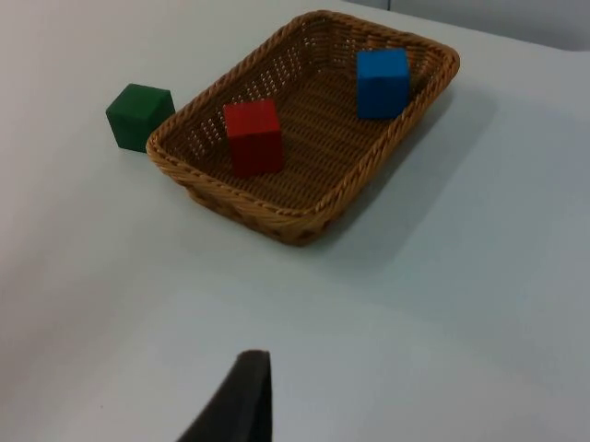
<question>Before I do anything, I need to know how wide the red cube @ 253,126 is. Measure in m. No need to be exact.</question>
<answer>0.05 m.</answer>
